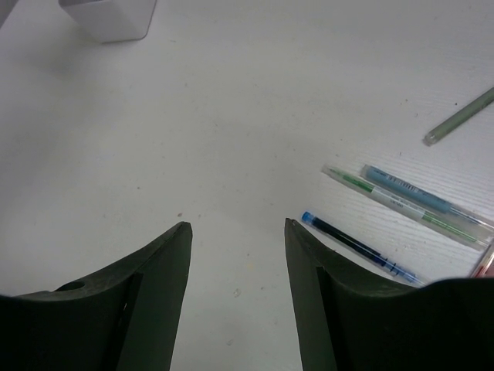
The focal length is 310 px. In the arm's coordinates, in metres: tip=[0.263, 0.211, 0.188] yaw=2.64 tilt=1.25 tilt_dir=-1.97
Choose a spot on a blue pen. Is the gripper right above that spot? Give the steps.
Blue pen: pixel (390, 267)
Where the gripper would land: (292, 263)
Error right in the image ~ 0.086 m
Error up in the image ~ -0.007 m
Image right, in the arm's axes = (cos(yaw), sin(yaw)) = (cos(2.64), sin(2.64)) = (-0.877, 0.481)
Image up, in the arm's axes = (-sin(yaw), cos(yaw)) = (-0.481, -0.877)
Move = error right * image right + error up * image up = 0.086 * (-0.877, 0.481) + (-0.007) * (-0.481, -0.877) = (-0.072, 0.048) m
New position = tip + move = (0.263, 0.211) + (-0.072, 0.048) = (0.191, 0.259) m
Distance to move = sqrt((-0.072)**2 + 0.048**2) = 0.087 m
Lined up (within 0.02 m)? 0.087 >= 0.02, so no
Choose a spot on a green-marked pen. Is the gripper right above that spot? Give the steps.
Green-marked pen: pixel (374, 192)
Where the gripper would land: (292, 263)
Error right in the image ~ 0.082 m
Error up in the image ~ 0.060 m
Image right, in the arm's axes = (cos(yaw), sin(yaw)) = (cos(2.64), sin(2.64)) = (-0.877, 0.481)
Image up, in the arm's axes = (-sin(yaw), cos(yaw)) = (-0.481, -0.877)
Move = error right * image right + error up * image up = 0.082 * (-0.877, 0.481) + 0.060 * (-0.481, -0.877) = (-0.101, -0.013) m
New position = tip + move = (0.263, 0.211) + (-0.101, -0.013) = (0.162, 0.198) m
Distance to move = sqrt((-0.101)**2 + (-0.013)**2) = 0.102 m
Lined up (within 0.02 m)? 0.102 >= 0.02, so no
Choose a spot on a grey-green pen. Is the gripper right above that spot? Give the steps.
Grey-green pen: pixel (438, 133)
Where the gripper would land: (292, 263)
Error right in the image ~ 0.146 m
Error up in the image ~ 0.111 m
Image right, in the arm's axes = (cos(yaw), sin(yaw)) = (cos(2.64), sin(2.64)) = (-0.877, 0.481)
Image up, in the arm's axes = (-sin(yaw), cos(yaw)) = (-0.481, -0.877)
Move = error right * image right + error up * image up = 0.146 * (-0.877, 0.481) + 0.111 * (-0.481, -0.877) = (-0.181, -0.027) m
New position = tip + move = (0.263, 0.211) + (-0.181, -0.027) = (0.082, 0.184) m
Distance to move = sqrt((-0.181)**2 + (-0.027)**2) = 0.183 m
Lined up (within 0.02 m)? 0.183 >= 0.02, so no
